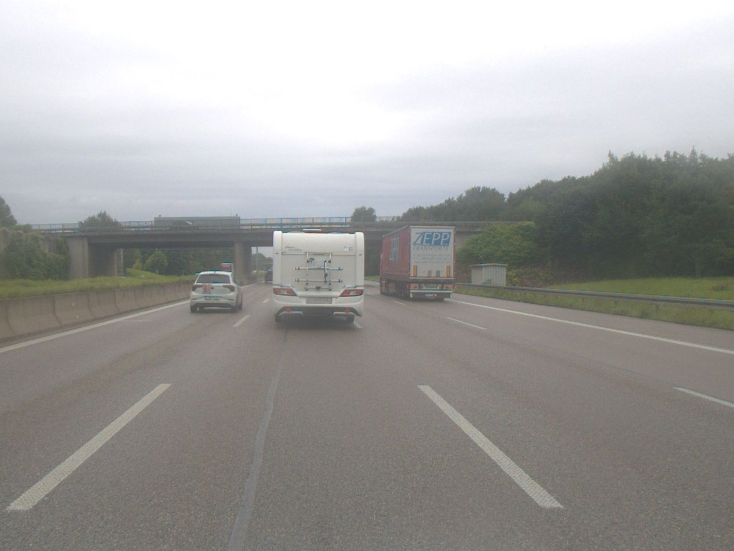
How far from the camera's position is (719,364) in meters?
15.0

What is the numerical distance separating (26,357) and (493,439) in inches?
377

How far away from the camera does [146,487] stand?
5.93 m

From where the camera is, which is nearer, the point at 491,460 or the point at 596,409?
the point at 491,460

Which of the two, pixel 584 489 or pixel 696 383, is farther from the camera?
pixel 696 383

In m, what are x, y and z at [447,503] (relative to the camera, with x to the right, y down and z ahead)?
(0.53, 1.43, 5.59)

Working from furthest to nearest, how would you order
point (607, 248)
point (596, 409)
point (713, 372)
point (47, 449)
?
point (607, 248) → point (713, 372) → point (596, 409) → point (47, 449)

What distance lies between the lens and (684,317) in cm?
2797

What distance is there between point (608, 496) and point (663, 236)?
66155mm

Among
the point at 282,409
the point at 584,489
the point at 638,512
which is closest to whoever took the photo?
the point at 638,512

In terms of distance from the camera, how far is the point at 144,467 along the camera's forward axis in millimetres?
6470

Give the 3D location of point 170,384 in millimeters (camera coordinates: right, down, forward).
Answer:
(-2627, 1393, 11142)

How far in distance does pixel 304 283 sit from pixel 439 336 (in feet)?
11.8

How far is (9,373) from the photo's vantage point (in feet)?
39.0

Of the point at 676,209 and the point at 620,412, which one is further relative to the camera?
the point at 676,209

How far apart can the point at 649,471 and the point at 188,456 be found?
12.3 feet

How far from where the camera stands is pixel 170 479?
6.17 metres

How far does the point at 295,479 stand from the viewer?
6251mm

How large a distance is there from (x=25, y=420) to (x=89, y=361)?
17.7ft

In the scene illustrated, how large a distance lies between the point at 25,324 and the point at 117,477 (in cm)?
1383

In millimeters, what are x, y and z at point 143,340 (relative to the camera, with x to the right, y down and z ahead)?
(-4874, 1347, 18064)

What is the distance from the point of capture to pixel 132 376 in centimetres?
1192

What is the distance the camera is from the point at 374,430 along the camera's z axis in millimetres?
8279
